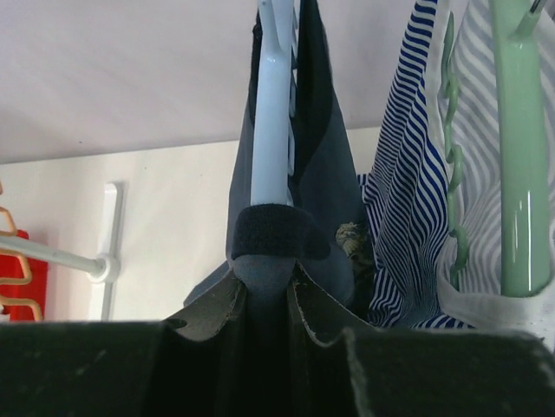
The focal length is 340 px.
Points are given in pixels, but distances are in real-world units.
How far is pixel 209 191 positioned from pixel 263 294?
0.596m

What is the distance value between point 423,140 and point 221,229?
1.467ft

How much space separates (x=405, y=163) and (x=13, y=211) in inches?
34.95

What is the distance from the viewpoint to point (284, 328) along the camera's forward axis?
4.03 inches

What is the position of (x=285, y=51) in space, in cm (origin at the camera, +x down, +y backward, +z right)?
(-5.9, -12.5, 0.3)

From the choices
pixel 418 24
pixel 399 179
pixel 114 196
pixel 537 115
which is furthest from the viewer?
pixel 114 196

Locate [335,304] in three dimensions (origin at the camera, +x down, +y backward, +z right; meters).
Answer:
(0.025, -0.091, 0.015)

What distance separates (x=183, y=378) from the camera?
45mm

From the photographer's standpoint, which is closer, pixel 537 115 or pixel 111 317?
pixel 537 115

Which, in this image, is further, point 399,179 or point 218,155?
point 218,155

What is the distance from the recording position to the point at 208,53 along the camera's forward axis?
501 mm

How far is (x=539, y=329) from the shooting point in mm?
93

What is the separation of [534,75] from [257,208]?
3.79 inches

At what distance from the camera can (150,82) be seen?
56.3cm

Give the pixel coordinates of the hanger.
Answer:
[271,130]

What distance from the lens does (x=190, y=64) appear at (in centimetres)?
52.3

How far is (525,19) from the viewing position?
0.353 ft

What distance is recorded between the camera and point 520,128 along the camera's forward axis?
10.3 centimetres
